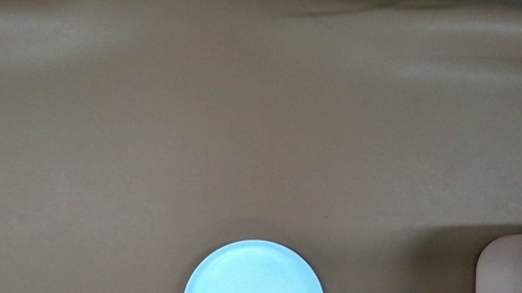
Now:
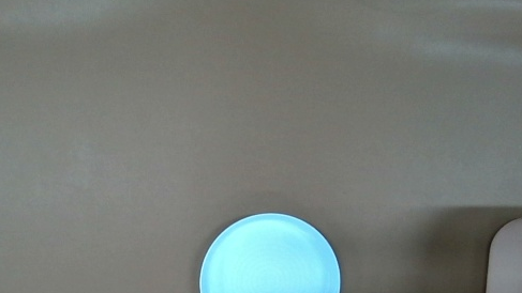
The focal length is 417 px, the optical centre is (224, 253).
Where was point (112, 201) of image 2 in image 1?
[90, 232]
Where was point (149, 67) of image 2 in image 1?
[125, 98]
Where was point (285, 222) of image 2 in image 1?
[267, 248]
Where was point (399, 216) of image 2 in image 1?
[382, 238]
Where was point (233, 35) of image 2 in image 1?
[208, 64]
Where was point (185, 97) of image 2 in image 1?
[162, 126]
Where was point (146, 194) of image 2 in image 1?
[125, 224]
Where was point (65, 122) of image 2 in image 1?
[43, 154]
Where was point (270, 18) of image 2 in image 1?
[244, 47]
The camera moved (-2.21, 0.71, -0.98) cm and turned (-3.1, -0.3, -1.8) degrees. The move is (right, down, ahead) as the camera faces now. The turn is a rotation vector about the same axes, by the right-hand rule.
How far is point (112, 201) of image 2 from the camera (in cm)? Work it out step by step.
Match in image 1: (90, 232)
Lens distortion: small
With the camera's turn undone = (90, 232) rotated by (3.1, 0.3, 1.8) degrees = (93, 205)
Disparity in x = 93 - 112 = -19 px
Pixels from centre = 93 - 224 = -131 px
Depth = (focal length * move right - pixels from centre * move ahead) / disparity = (417 * (-2.21) - (-131) * (-0.98)) / (-19) = (-921.57 - 128.38) / (-19) = -1049.95 / (-19) = 55.3 cm
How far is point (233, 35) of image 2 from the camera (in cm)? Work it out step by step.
Match in image 1: (208, 64)
Lens distortion: small
With the camera's turn undone = (208, 64) rotated by (3.1, 0.3, 1.8) degrees = (216, 36)
Disparity in x = 216 - 233 = -17 px
Pixels from centre = 216 - 224 = -8 px
Depth = (focal length * move right - pixels from centre * move ahead) / disparity = (417 * (-2.21) - (-8) * (-0.98)) / (-17) = (-921.57 - 7.84) / (-17) = -929.41 / (-17) = 54.7 cm
